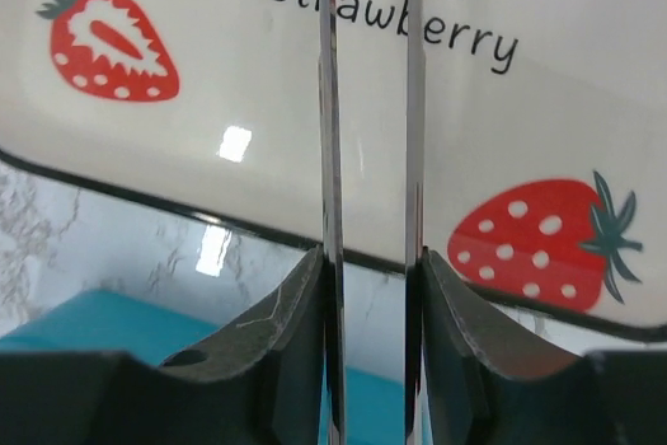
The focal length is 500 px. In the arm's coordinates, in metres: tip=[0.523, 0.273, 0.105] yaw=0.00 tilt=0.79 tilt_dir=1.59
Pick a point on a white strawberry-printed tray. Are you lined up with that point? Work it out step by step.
White strawberry-printed tray: at (606, 184)
Going straight down, the gripper lands at: (377, 226)
Offset right in the picture ≈ 0.101 m
Offset up in the picture ≈ 0.018 m
Picture right, in the arm's axes = (cos(yaw), sin(yaw)) = (cos(0.00), sin(0.00)) = (1.000, 0.000)
Picture up, in the arm's axes = (-sin(yaw), cos(yaw)) = (0.000, 1.000)
Move = offset right · picture right + offset up · picture up = 0.101 · (1.000, 0.000) + 0.018 · (0.000, 1.000) = (0.101, 0.018) m
Goal = tip + move = (0.523, 0.273) + (0.101, 0.018) = (0.624, 0.291) m
Distance to move = √(0.101² + 0.018²) = 0.103 m
Lined up (within 0.02 m)? 0.103 ≥ 0.02, so no
